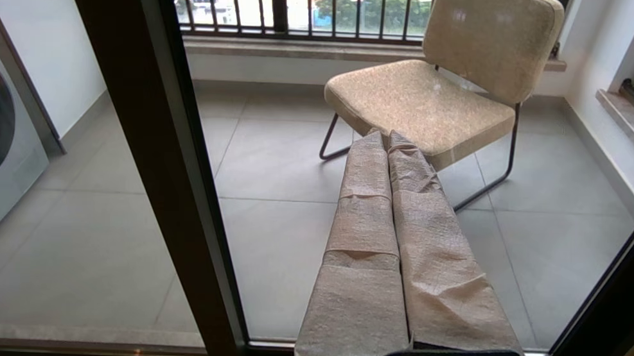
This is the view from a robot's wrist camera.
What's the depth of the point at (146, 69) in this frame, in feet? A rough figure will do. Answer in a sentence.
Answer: In this image, the depth of the point at (146, 69) is roughly 2 ft.
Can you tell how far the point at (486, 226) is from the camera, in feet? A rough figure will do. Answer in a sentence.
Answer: The point at (486, 226) is at a depth of 5 ft.
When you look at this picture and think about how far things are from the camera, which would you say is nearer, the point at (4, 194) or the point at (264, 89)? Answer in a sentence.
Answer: The nearer to the camera, of the point at (4, 194) and the point at (264, 89), is the point at (4, 194).
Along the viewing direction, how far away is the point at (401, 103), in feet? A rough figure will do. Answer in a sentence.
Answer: Seen from the camera, the point at (401, 103) lies at a depth of 5 ft.
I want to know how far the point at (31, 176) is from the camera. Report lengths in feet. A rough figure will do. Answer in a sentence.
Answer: The picture puts the point at (31, 176) at a depth of 6 ft.
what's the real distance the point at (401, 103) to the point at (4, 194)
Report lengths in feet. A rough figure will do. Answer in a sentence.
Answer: Going straight from the point at (401, 103) to the point at (4, 194) covers 5 ft.
